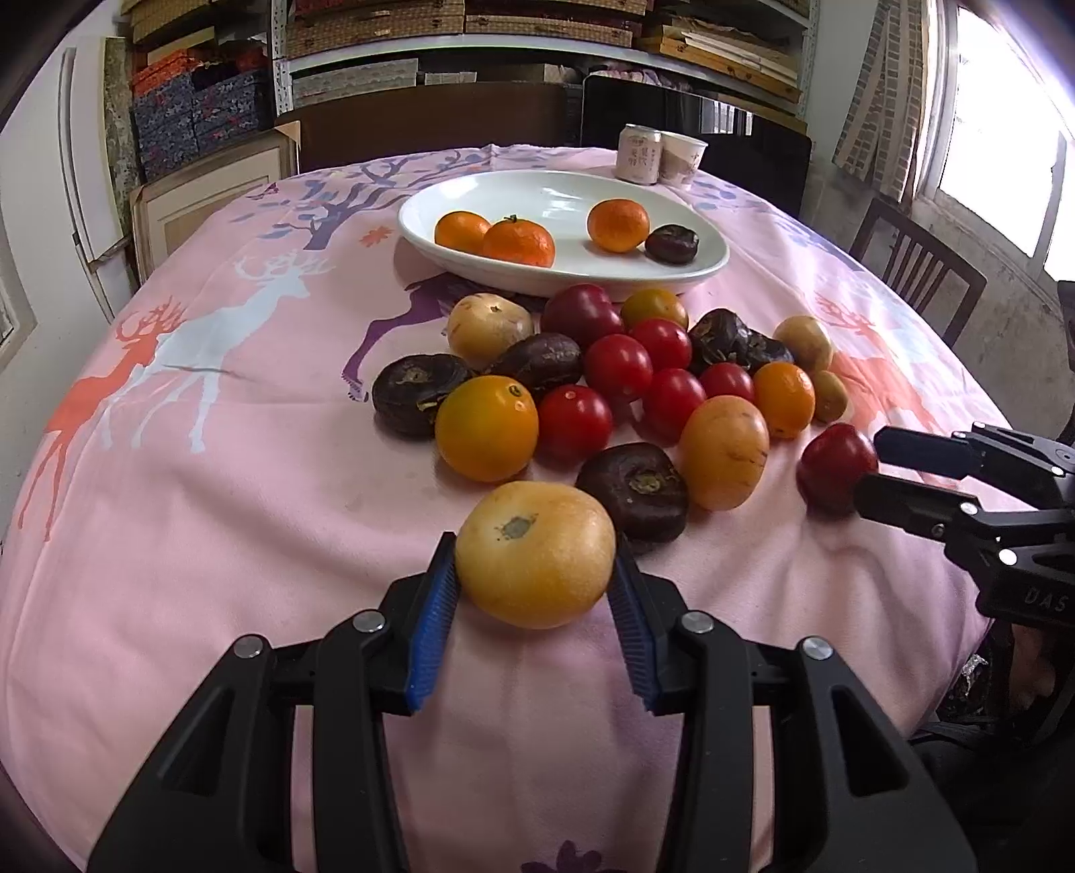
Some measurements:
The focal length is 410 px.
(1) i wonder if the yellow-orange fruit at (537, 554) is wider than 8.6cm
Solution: no
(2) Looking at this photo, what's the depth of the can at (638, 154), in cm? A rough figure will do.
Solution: It's roughly 47cm from the lens.
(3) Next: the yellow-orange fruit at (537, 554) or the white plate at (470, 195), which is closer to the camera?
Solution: Closer: the yellow-orange fruit
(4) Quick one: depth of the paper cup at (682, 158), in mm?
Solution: Depth: 473mm.
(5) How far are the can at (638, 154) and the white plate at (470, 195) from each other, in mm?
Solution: Approximately 310mm.
